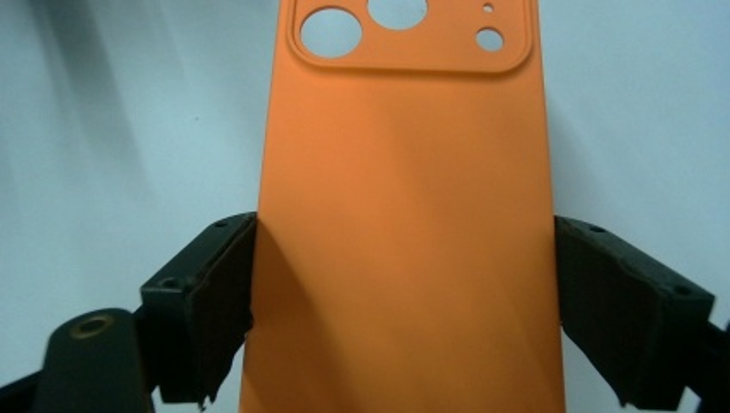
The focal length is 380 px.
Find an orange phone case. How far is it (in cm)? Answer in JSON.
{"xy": [407, 324], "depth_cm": 7.7}
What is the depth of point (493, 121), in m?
0.086
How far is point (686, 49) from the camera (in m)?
0.183
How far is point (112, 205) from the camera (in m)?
0.171
